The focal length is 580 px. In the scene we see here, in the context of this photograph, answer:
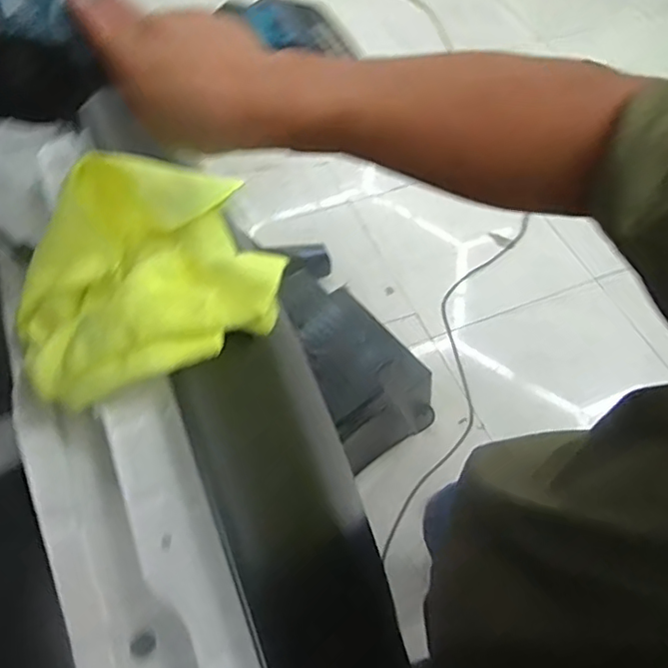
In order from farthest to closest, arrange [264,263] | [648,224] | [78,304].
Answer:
[264,263]
[78,304]
[648,224]

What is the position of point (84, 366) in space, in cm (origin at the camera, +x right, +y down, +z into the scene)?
(-17.6, 2.3, 40.8)

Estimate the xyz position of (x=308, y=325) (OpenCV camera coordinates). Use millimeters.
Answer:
(-57, -20, 1272)

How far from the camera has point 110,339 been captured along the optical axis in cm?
40.0

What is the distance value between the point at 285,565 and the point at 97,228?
28.1 centimetres

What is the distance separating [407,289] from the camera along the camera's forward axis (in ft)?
6.033

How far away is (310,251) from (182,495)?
57.10 inches

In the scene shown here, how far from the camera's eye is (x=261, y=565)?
375 mm

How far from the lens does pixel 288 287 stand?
1288 millimetres

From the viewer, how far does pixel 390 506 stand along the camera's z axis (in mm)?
1471

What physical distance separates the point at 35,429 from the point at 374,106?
361 millimetres

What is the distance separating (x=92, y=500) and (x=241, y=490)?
5.68 inches

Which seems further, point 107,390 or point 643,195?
point 107,390

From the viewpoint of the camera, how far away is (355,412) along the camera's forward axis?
122.1cm

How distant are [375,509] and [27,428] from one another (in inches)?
43.48

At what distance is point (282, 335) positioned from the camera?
57.9cm

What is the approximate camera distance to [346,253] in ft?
5.995

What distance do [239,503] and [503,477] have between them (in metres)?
0.242

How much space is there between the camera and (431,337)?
177.6 centimetres

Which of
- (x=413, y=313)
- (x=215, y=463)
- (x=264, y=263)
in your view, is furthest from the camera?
(x=413, y=313)

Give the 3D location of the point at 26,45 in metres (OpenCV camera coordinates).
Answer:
(-0.169, -0.159, 0.319)

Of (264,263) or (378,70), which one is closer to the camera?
(378,70)

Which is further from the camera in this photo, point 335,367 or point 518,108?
point 335,367
